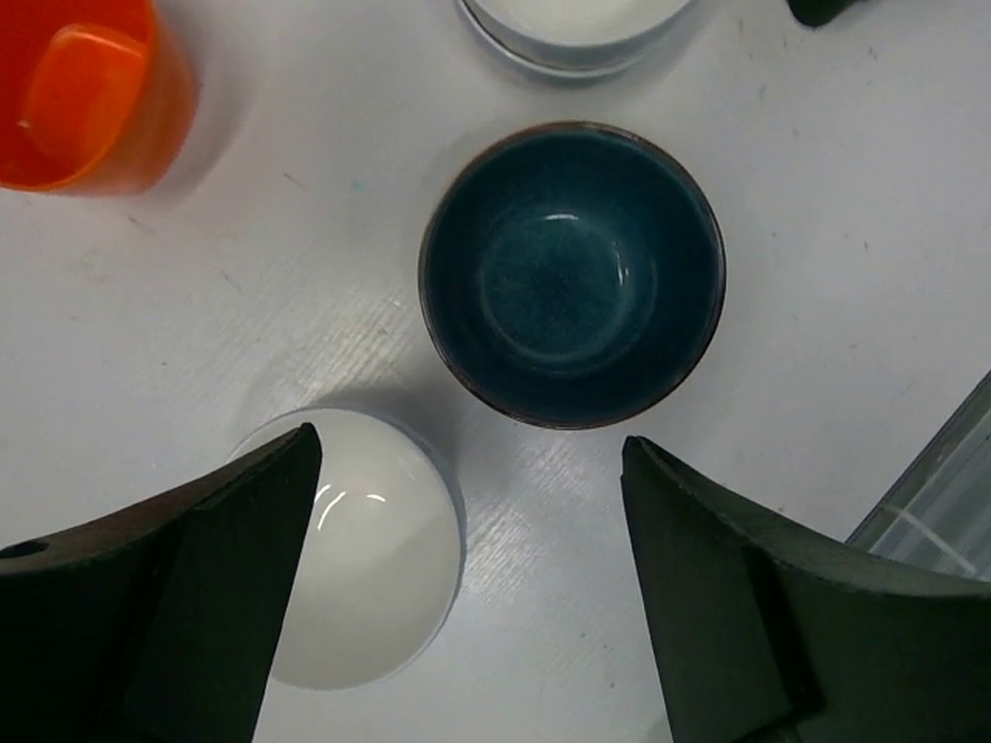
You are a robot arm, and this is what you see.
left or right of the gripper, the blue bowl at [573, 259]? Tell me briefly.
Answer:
With respect to the fingers, the blue bowl at [573, 259] is located on the right.
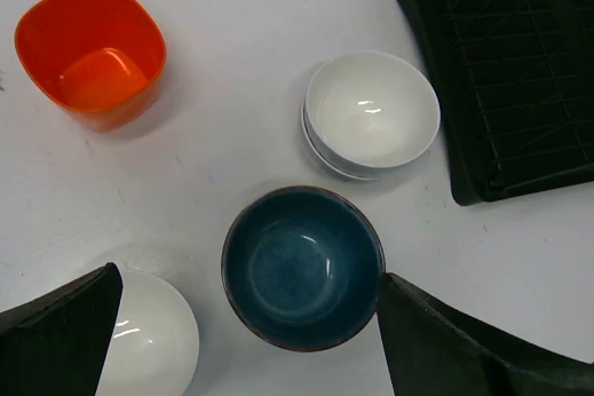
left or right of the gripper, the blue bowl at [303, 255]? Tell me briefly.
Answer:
With respect to the fingers, the blue bowl at [303, 255] is located on the right.
